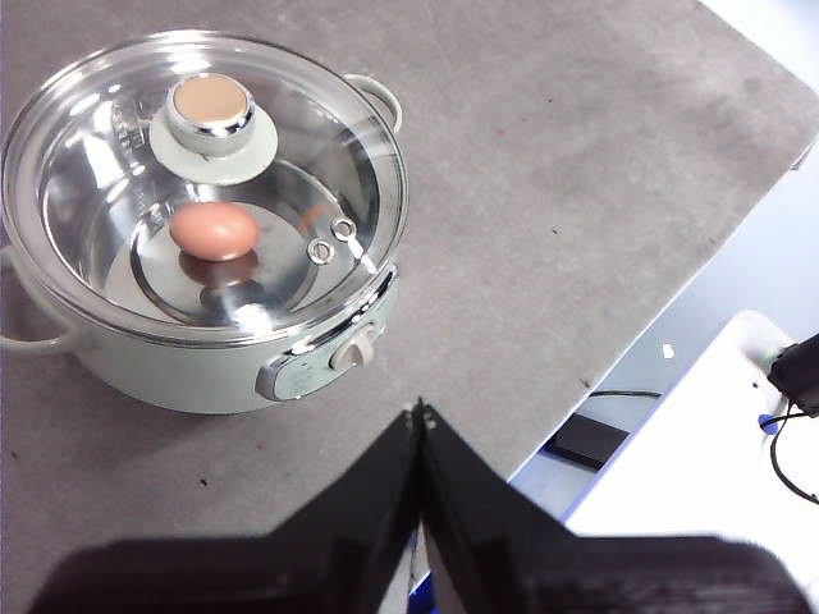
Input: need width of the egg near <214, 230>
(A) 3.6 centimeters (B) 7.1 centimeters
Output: A
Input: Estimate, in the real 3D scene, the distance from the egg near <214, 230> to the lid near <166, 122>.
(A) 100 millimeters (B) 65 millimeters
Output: B
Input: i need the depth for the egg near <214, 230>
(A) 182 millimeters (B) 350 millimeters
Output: B
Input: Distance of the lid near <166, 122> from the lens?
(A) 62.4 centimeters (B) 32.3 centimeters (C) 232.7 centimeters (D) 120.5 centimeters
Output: B
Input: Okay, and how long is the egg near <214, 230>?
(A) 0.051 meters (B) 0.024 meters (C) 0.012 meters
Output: A
